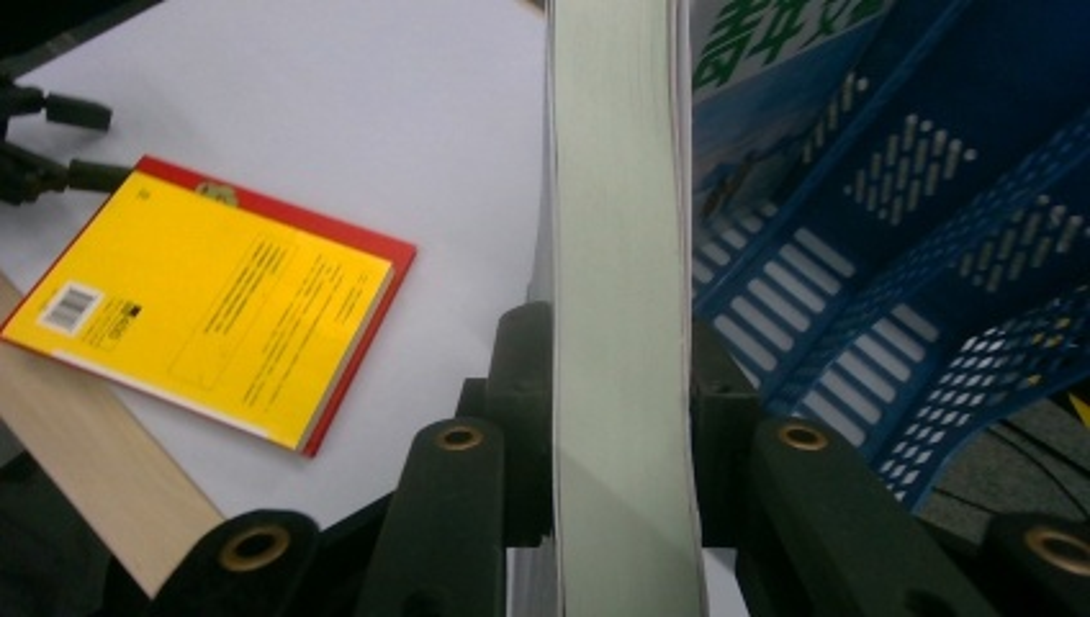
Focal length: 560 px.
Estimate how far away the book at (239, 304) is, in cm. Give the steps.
Actual size: about 22.6 cm
Edges: (76, 241), (364, 352)
Apparent size = sqrt((364 - 76)^2 + (352 - 241)^2) = 309 px
Depth = focal length * actual size / apparent size = 560 * 22.6 / 309 = 41.0 cm
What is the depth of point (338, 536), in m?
0.062
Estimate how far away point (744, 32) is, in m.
0.256
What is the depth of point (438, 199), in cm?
47.3
